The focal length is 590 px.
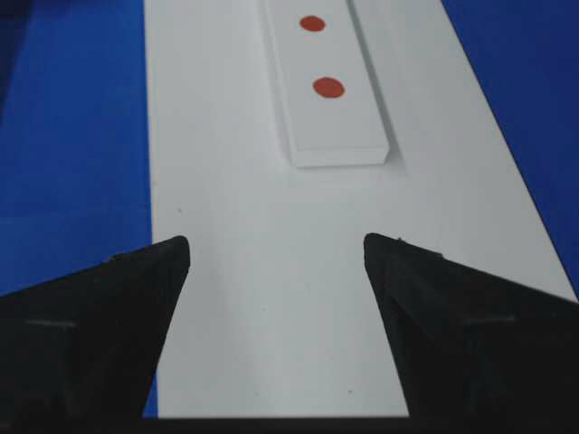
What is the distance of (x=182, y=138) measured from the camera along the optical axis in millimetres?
379

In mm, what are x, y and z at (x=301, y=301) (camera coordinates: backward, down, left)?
(-318, 41, -9)

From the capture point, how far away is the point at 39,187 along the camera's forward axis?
14.14 inches

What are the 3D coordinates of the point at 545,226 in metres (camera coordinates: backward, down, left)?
(-0.353, 0.001, -0.156)

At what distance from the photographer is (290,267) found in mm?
329

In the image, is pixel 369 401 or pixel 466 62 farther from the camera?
pixel 466 62

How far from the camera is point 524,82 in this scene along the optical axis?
416 millimetres

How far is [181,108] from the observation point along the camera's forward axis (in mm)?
394

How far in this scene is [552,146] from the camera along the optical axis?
1.262 ft

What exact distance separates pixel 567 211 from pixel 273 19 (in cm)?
22.9

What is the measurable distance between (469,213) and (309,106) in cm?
11.7

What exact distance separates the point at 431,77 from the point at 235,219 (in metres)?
0.179

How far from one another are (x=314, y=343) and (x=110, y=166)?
171mm

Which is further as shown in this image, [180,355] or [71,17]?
[71,17]

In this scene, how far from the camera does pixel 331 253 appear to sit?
0.335m

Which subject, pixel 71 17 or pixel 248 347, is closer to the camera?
pixel 248 347

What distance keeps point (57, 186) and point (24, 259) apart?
0.052 m

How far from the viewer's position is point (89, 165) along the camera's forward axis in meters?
0.369

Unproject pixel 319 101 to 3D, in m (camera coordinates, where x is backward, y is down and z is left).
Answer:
(-0.365, -0.077, -0.021)

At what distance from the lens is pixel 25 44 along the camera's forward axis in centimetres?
42.9

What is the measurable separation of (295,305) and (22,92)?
0.245 meters
